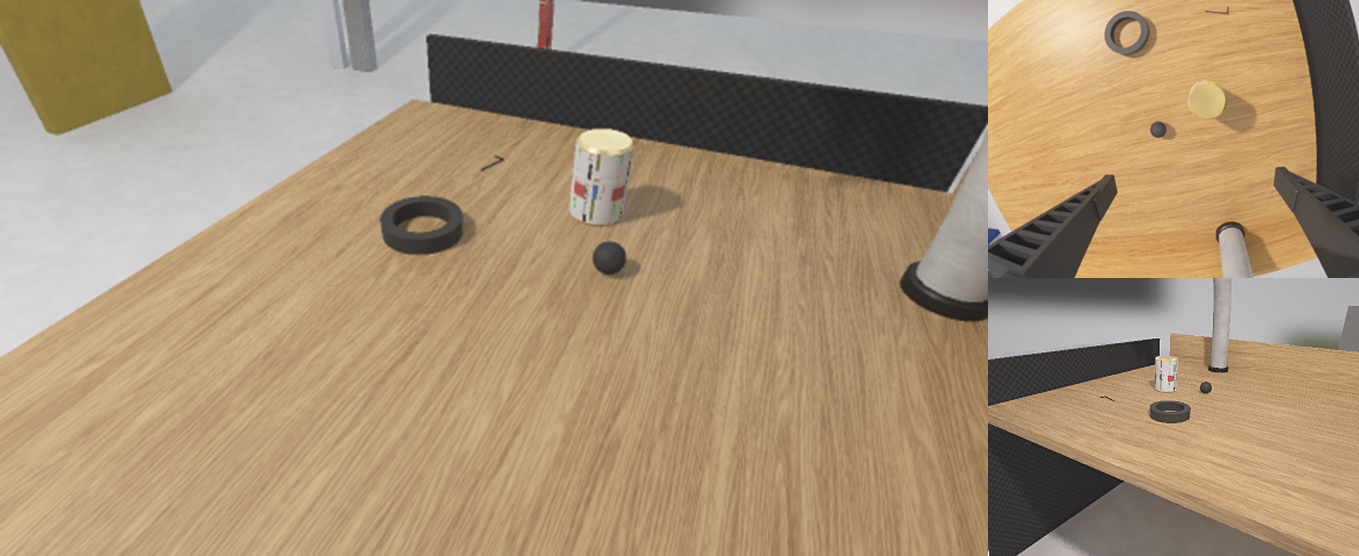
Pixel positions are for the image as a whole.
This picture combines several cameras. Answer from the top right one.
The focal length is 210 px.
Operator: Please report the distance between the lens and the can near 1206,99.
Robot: 38.1 cm
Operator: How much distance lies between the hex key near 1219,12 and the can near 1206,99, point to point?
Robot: 23.1 cm
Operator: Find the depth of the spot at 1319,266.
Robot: 137.3 cm
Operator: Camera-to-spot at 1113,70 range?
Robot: 49.1 cm
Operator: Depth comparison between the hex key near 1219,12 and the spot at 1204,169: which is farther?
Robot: the spot at 1204,169
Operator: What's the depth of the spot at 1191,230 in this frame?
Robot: 60.2 cm
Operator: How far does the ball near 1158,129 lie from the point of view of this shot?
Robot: 48.1 cm
